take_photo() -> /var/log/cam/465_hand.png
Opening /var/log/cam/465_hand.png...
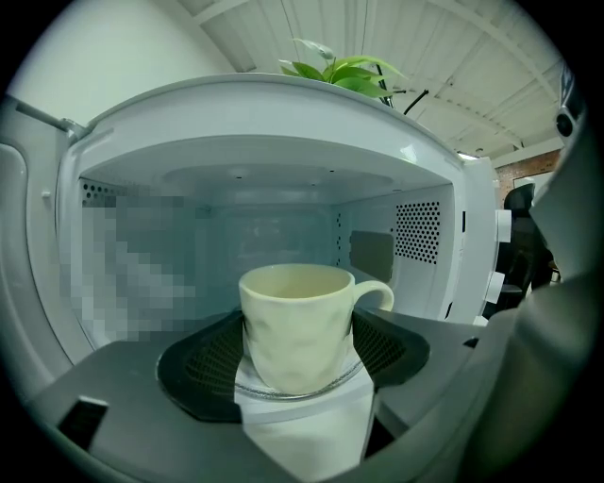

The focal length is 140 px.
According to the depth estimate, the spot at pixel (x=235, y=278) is 297 mm from the camera.
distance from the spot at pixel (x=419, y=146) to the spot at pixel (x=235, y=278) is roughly 355 mm
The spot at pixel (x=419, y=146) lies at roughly 72 mm from the camera.
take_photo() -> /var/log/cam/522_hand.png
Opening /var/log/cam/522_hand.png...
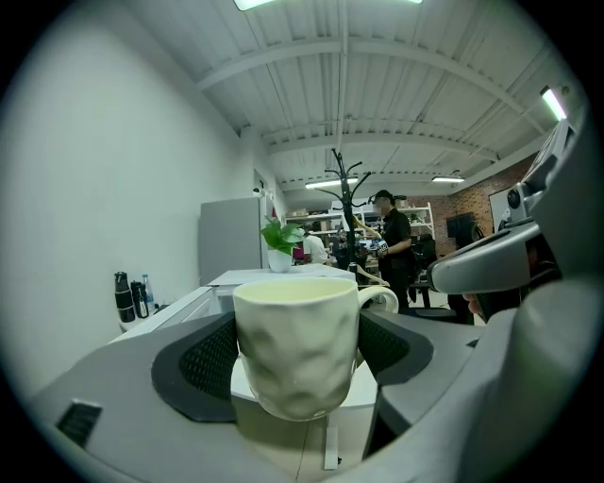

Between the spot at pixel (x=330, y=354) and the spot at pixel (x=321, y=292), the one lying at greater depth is the spot at pixel (x=321, y=292).
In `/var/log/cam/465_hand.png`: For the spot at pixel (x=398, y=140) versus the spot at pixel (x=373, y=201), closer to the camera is the spot at pixel (x=398, y=140).
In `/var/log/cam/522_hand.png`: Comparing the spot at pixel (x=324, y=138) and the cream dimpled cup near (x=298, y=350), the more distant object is the spot at pixel (x=324, y=138).
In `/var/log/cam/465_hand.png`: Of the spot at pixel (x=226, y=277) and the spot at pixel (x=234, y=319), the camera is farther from the spot at pixel (x=226, y=277).
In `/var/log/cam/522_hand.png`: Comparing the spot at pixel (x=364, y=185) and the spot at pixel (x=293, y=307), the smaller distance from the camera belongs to the spot at pixel (x=293, y=307).
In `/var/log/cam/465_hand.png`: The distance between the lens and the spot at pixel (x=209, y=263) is 269 mm.
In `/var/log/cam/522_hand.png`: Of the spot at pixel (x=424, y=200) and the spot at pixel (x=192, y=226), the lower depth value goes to the spot at pixel (x=192, y=226).
